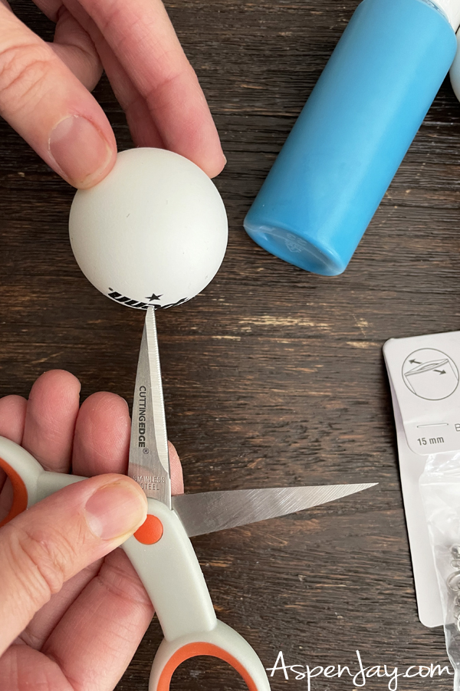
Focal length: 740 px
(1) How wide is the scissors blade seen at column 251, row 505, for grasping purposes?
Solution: 0.9 cm.
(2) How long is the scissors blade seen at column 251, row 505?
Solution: 5.4 cm.
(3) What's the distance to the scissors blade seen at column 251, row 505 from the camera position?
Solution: 20.2 cm.
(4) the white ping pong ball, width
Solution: 3.9 cm.
